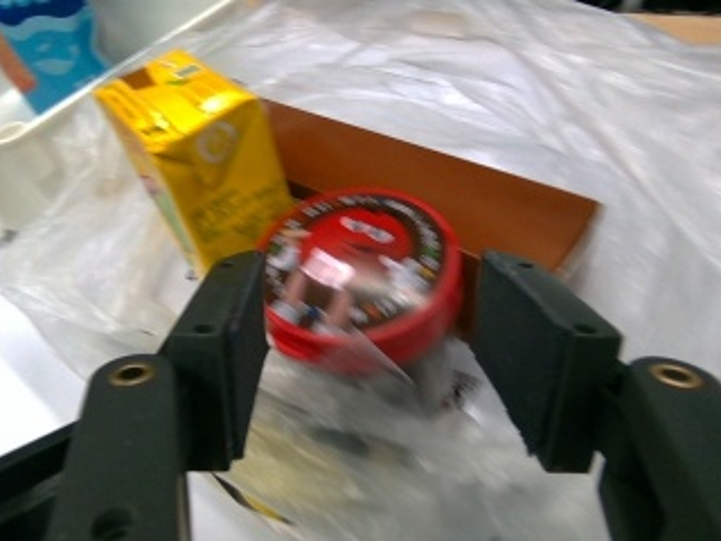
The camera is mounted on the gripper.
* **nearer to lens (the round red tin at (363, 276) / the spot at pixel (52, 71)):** The round red tin at (363, 276).
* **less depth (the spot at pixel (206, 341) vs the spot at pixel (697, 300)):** The spot at pixel (206, 341).
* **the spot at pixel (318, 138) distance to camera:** 23.3 centimetres.
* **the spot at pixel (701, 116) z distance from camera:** 29.5 centimetres.
